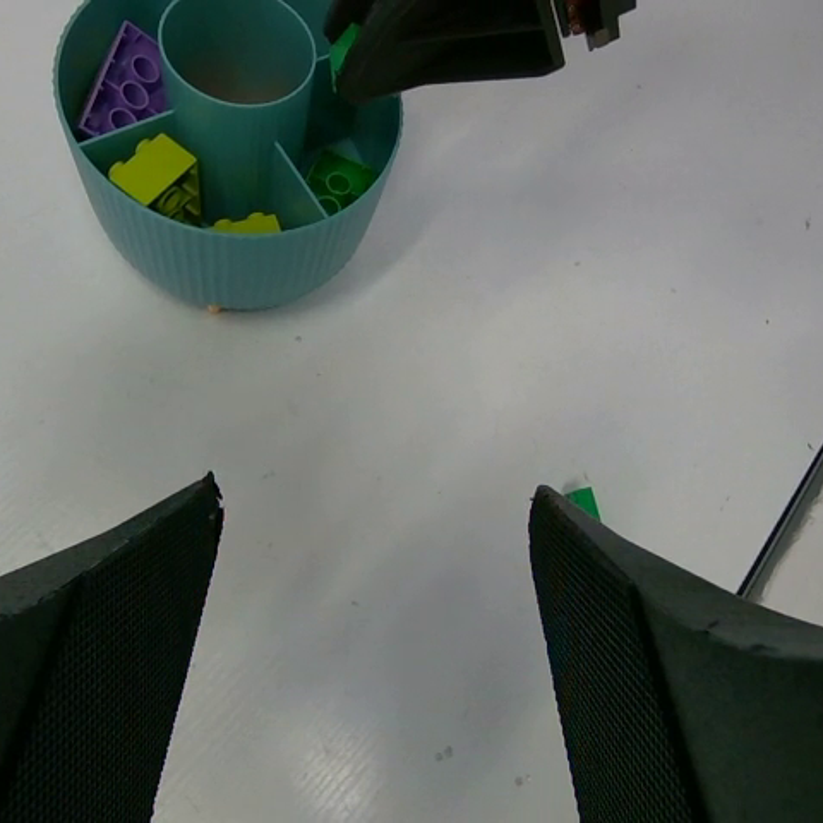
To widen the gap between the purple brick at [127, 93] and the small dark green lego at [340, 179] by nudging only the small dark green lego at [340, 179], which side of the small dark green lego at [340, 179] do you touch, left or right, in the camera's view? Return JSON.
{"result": "left"}
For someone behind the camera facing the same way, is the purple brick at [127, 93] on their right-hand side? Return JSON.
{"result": "no"}
